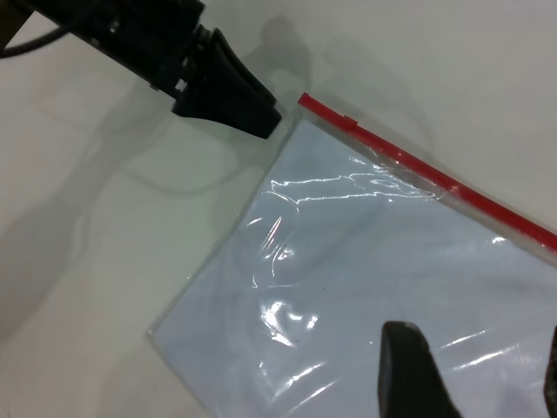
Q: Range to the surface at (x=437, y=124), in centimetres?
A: 37.9 cm.
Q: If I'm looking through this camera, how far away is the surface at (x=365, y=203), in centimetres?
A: It's roughly 37.8 cm from the lens.
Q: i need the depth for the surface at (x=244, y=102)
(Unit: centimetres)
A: It's about 36.3 cm away.
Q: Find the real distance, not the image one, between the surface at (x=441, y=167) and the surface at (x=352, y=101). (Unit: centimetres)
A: I'd say 9.5 cm.
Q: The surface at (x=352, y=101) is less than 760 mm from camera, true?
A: Yes
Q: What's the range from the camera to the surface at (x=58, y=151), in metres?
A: 0.558 m from the camera.
